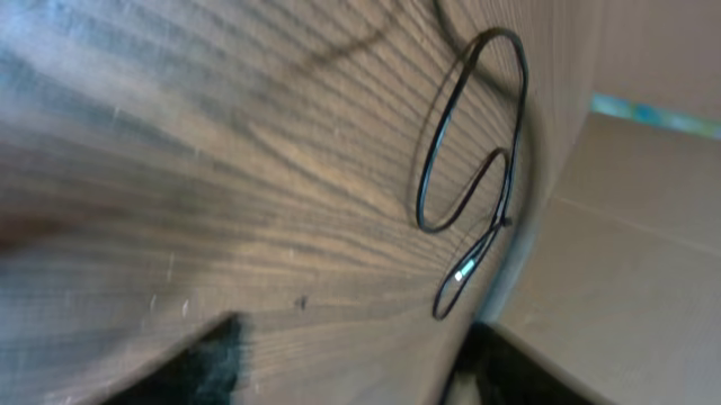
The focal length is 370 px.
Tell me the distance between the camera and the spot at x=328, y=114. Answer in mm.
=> 149mm
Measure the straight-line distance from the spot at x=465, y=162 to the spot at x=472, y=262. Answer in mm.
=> 178mm
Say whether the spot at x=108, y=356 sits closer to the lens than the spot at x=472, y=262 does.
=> Yes
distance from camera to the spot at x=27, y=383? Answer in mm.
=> 96mm
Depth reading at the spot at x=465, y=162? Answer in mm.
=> 298mm
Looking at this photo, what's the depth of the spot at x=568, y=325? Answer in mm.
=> 781mm
